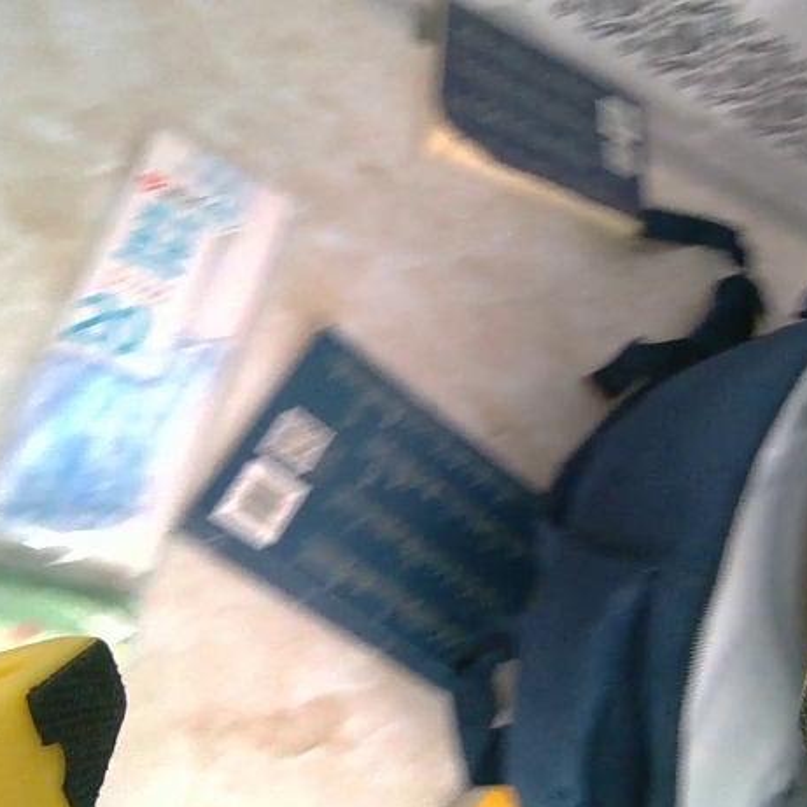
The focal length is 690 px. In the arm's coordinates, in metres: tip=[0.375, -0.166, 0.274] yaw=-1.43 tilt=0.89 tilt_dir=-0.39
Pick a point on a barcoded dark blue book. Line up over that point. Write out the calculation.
Barcoded dark blue book: pixel (350, 498)
Where the gripper would land: (155, 638)
Gap right in the picture: about 0.085 m
Gap up in the picture: about 0.070 m
Picture right, in the arm's axes = (cos(yaw), sin(yaw)) = (cos(-1.43), sin(-1.43)) = (0.140, -0.990)
Picture up, in the arm's axes = (-sin(yaw), cos(yaw)) = (0.990, 0.140)
Move = gap right * picture right + gap up * picture up = 0.085 * (0.140, -0.990) + 0.070 * (0.990, 0.140) = (0.081, -0.074) m
Target = tip + move = (0.375, -0.166) + (0.081, -0.074) = (0.456, -0.240) m
Length of the move = sqrt(0.081^2 + (-0.074)^2) = 0.110 m
Lined up to begin with (within 0.02 m)? 0.110 >= 0.02, so no
